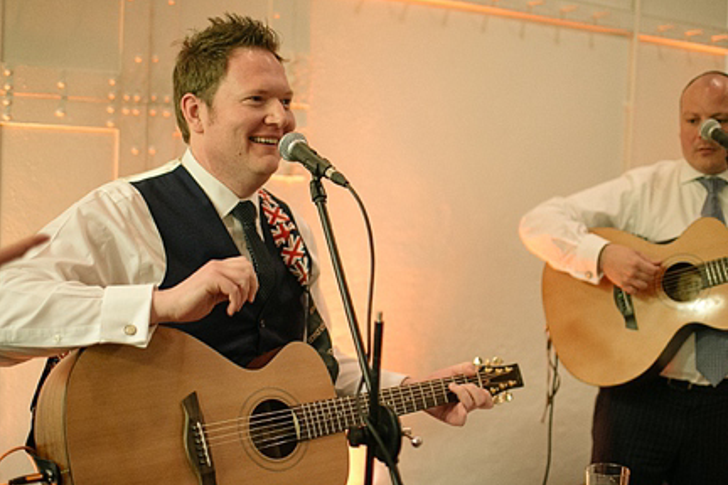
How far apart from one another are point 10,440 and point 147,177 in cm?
121

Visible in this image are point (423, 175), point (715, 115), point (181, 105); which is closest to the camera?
point (181, 105)

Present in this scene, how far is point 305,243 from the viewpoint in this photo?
2703 millimetres

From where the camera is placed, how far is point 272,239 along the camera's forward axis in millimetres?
2577

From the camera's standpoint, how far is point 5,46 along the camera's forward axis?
9.95ft

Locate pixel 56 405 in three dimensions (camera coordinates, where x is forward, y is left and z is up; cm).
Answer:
(195, 66, -35)

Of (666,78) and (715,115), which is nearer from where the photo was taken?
(715,115)

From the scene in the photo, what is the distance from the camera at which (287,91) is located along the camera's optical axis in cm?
254

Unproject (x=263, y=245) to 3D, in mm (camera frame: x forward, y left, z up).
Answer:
(2523, 278, -7)

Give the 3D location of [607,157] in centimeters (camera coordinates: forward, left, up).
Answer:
(438, -119, 42)

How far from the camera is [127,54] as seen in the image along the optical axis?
127 inches

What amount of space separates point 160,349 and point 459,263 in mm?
2110

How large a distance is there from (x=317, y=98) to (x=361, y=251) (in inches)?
25.5

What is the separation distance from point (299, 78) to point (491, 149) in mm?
1001

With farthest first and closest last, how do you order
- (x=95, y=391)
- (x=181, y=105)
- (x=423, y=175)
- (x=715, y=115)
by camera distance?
(x=423, y=175), (x=715, y=115), (x=181, y=105), (x=95, y=391)

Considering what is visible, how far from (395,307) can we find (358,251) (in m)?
0.30

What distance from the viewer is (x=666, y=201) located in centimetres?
334

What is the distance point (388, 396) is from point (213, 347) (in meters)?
0.48

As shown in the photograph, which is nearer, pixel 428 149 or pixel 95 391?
pixel 95 391

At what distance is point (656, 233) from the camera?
332cm

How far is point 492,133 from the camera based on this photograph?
159 inches

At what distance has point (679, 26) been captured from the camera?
14.8 feet

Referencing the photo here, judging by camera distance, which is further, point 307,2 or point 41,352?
point 307,2
